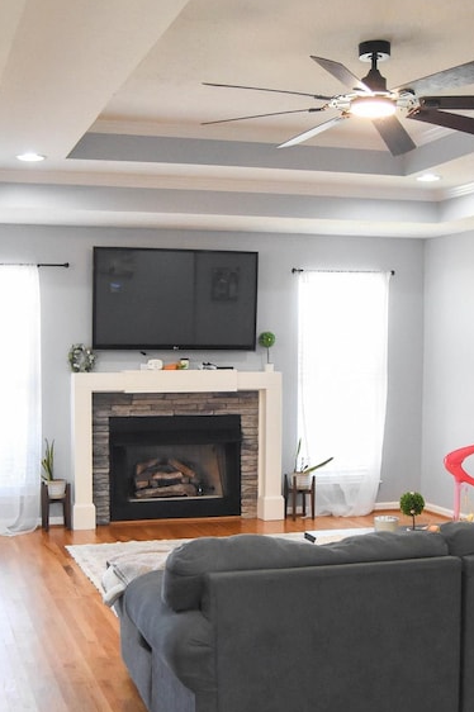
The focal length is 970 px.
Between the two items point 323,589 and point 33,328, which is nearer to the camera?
point 323,589

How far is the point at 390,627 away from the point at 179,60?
3169mm

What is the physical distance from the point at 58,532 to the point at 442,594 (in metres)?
5.02

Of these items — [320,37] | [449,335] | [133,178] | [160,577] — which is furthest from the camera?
[449,335]

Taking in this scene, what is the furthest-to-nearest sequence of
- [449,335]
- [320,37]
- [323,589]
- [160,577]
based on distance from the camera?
[449,335] > [320,37] > [160,577] > [323,589]

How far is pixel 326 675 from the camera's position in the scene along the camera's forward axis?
3.25m

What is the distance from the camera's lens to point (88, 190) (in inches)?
287

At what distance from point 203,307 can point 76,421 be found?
1.47 m

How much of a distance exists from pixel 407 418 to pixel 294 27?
5.13m

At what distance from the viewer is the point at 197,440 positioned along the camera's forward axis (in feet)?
27.7

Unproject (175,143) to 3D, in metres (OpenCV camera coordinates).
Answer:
(-0.42, -1.44, 6.73)

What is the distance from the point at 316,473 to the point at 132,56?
17.9ft

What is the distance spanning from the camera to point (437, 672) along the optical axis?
3.37 metres

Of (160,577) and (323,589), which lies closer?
(323,589)

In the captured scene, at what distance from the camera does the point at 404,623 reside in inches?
131

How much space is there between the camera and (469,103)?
4.28 m

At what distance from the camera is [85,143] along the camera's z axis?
656cm

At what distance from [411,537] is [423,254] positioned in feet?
19.7

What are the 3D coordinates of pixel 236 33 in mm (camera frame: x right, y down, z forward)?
(-4, -1528, 4724)

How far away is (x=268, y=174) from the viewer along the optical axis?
711cm

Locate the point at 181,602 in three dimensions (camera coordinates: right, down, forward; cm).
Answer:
(-18, 82, 321)

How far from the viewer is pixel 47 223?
8036 millimetres

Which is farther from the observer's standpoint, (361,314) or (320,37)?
(361,314)
